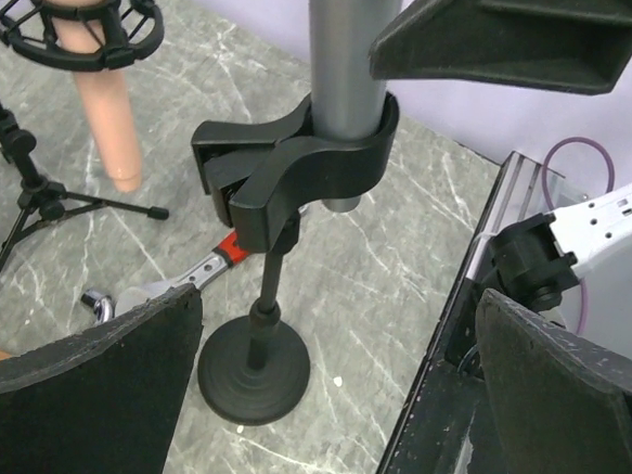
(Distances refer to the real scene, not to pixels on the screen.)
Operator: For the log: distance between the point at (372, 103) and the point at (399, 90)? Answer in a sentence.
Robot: As the crow flies, the point at (372, 103) to the point at (399, 90) is 604 mm.
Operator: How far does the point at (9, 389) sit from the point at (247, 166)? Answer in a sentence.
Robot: The point at (9, 389) lies at a distance from the point at (247, 166) of about 142 mm.
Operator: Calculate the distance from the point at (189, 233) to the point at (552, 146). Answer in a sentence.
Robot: Taking depth into account, the point at (189, 233) and the point at (552, 146) are 545 mm apart.
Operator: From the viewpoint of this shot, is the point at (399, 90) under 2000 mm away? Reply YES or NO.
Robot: YES
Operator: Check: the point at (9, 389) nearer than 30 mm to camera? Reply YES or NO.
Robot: NO
